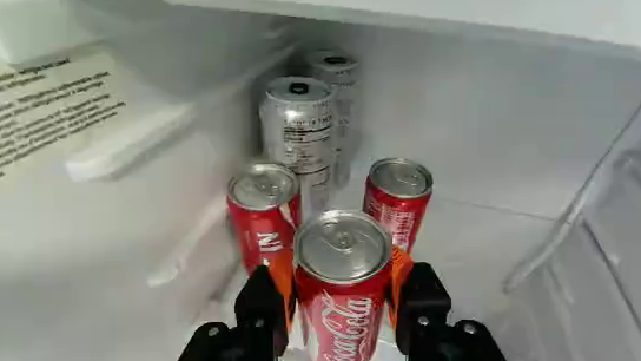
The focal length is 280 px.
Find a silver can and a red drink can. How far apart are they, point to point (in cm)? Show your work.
Silver can: pixel (298, 103), depth ≈ 21.6 cm
Red drink can: pixel (343, 248), depth ≈ 13.6 cm
Difference in the image plane ≈ 10.5 cm
Depth difference = 21.6 − 13.6 = 8.0 cm
Total distance = √(difference in the image plane² + depth difference²) = √(10.5² + 8.0²) = 13.2 cm
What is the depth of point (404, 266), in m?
0.143
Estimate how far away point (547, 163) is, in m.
0.336
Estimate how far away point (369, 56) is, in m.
0.314
